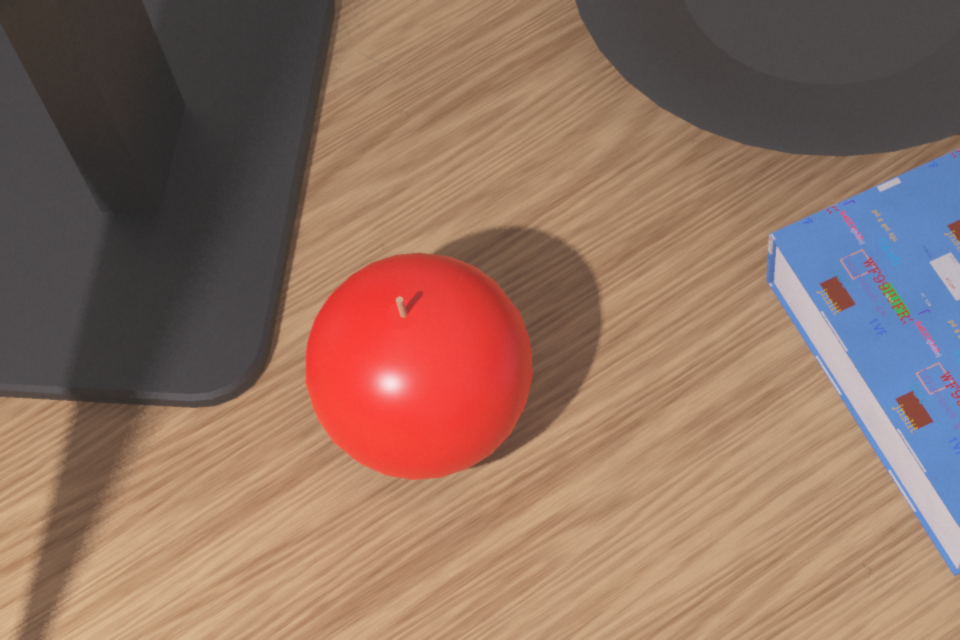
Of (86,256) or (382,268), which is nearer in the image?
(382,268)

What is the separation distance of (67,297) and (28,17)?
13.4 centimetres

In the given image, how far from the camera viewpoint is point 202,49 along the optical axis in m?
0.781

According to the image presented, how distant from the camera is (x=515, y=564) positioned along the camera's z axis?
2.166ft

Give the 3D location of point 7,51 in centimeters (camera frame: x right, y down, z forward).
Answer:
(-20.6, -11.7, 79.2)

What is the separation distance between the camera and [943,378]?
2.098 ft

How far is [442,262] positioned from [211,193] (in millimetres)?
139

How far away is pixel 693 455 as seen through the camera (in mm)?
674

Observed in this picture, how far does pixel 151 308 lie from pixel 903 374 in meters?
0.292

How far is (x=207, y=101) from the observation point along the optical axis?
2.516 ft

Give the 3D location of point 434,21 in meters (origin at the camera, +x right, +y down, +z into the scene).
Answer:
(-0.020, -0.130, 0.788)

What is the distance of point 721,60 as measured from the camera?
0.754 meters

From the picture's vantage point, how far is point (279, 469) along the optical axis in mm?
689

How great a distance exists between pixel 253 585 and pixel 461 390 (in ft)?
0.376

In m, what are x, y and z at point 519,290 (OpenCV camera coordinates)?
(0.016, -0.012, 0.717)

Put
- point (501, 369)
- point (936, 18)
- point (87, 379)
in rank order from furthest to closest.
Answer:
point (936, 18), point (87, 379), point (501, 369)

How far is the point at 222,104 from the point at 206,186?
0.041m

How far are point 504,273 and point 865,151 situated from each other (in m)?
0.149

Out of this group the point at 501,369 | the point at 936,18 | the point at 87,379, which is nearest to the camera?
the point at 501,369

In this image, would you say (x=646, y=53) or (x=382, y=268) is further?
(x=646, y=53)

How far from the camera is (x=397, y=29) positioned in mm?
788

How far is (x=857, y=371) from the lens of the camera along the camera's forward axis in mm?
653
